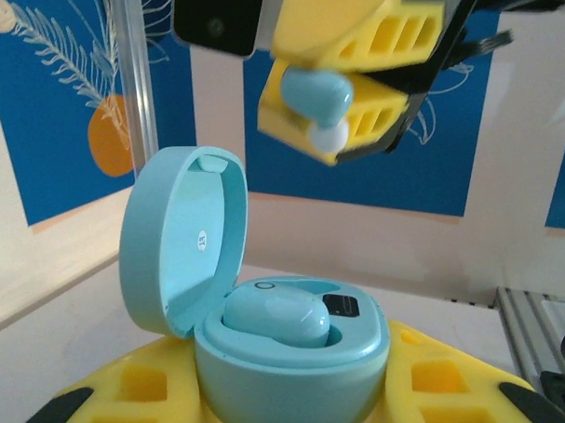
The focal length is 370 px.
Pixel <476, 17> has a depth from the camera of 20.9 inches.
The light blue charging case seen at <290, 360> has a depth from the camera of 2.3 inches.
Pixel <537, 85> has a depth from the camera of 21.0 inches.
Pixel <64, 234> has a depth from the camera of 25.7 inches.
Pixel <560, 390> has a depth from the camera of 16.7 inches.
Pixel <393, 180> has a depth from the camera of 25.7 inches.
